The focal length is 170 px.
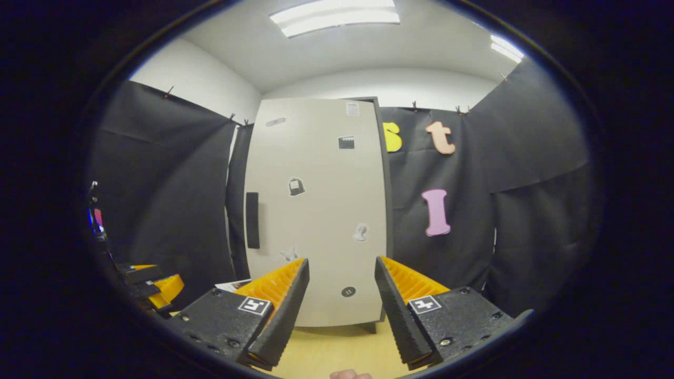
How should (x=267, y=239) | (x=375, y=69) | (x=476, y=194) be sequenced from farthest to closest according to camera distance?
1. (x=375, y=69)
2. (x=476, y=194)
3. (x=267, y=239)

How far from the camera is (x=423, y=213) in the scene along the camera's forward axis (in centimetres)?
86.5

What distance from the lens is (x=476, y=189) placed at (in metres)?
0.78

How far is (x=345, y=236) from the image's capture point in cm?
39.0

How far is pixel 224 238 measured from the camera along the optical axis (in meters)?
0.89

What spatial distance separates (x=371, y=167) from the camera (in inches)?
16.82

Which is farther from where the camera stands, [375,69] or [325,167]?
[375,69]

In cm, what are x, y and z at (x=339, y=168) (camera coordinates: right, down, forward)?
(0.5, -7.1, 41.7)

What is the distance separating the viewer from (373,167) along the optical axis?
1.404ft

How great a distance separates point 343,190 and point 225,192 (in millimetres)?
995

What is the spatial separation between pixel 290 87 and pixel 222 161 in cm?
141.4

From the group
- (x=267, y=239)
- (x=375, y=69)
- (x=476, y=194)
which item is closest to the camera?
(x=267, y=239)

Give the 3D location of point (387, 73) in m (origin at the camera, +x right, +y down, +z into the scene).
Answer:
(0.460, -1.265, 1.137)

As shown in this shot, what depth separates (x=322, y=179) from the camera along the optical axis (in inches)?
16.02

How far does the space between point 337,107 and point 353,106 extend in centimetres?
5.3

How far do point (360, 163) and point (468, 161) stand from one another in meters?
0.88

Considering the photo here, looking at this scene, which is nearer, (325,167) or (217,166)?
(325,167)

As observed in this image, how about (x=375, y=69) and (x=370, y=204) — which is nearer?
(x=370, y=204)

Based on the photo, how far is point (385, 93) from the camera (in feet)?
3.64

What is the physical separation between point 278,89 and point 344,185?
2.03m

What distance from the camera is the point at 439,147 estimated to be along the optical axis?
35.15 inches

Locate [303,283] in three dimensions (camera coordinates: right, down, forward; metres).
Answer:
(-0.030, 0.087, 0.122)

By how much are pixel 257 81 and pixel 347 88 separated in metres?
1.19
